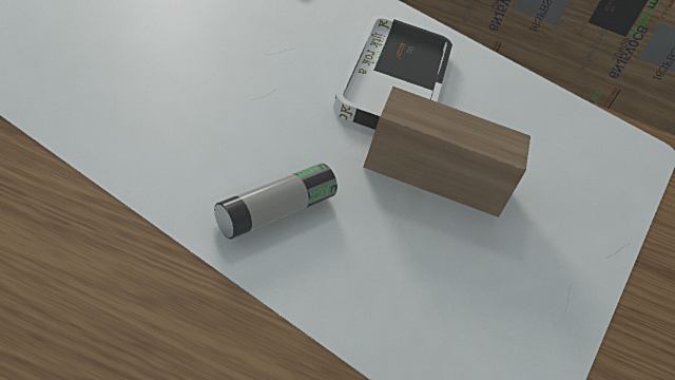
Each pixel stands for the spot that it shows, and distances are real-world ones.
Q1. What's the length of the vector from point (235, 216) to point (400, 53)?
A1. 226 millimetres

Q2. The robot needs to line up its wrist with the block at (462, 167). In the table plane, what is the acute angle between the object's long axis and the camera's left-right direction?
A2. 17 degrees

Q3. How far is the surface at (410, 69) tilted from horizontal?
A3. 0 degrees

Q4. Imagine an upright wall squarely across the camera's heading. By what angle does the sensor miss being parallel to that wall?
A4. 45 degrees

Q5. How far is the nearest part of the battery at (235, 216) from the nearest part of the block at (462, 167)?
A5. 34 millimetres

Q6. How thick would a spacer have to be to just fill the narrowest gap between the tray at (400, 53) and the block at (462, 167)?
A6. 6 millimetres

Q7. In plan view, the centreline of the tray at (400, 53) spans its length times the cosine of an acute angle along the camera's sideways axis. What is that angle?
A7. 75 degrees

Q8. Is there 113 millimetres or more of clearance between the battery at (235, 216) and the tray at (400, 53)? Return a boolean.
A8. false

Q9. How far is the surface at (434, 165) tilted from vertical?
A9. 0 degrees

